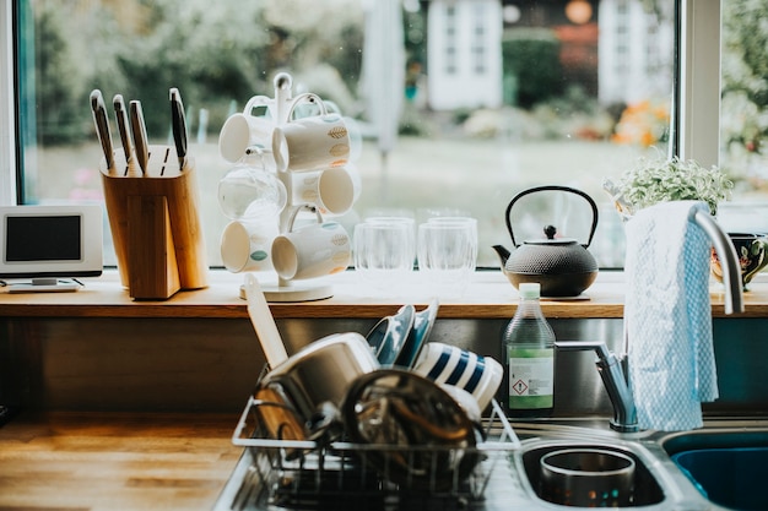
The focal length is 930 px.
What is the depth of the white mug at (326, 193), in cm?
180.2
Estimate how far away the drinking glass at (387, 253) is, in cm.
181.2
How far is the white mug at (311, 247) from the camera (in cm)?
173.7
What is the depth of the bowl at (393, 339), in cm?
150.7
